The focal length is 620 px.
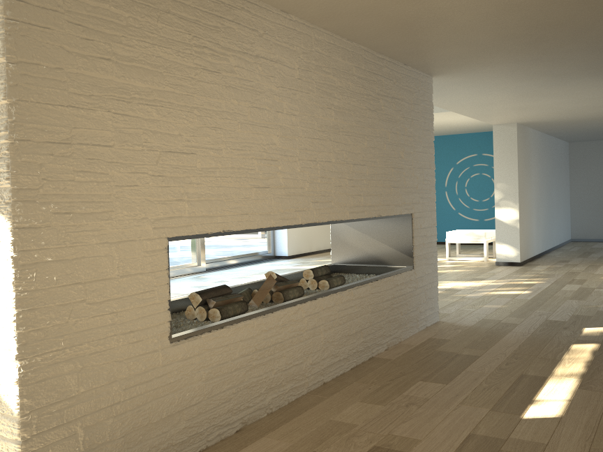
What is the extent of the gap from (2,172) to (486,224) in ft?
37.0

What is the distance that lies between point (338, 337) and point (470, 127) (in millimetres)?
8449

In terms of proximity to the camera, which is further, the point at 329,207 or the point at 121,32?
the point at 329,207

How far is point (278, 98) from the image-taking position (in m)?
3.02

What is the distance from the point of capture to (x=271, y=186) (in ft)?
9.73

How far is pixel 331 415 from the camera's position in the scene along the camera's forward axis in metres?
2.92

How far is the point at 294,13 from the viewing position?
3108 millimetres

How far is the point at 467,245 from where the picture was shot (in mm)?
12135

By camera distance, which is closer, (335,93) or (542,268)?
(335,93)

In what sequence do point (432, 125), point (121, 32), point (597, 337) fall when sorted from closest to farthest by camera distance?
point (121, 32) < point (597, 337) < point (432, 125)

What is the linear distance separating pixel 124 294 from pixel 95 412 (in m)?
0.40

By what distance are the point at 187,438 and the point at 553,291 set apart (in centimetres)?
488

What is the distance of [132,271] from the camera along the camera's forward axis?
221 cm

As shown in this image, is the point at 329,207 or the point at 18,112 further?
the point at 329,207

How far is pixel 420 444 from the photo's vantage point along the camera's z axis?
2555 mm

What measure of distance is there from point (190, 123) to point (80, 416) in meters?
1.16

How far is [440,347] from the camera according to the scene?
13.6 ft

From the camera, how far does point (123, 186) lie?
216 centimetres

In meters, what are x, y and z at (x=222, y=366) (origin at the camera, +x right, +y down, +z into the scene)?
(-0.34, 0.60, 2.64)

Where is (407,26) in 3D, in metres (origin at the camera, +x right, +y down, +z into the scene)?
(0.59, -1.11, 3.44)

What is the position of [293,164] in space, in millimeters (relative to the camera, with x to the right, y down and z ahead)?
(-41, -311, 3144)

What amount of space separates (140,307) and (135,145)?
0.59 metres

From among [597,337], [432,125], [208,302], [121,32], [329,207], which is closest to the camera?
[121,32]
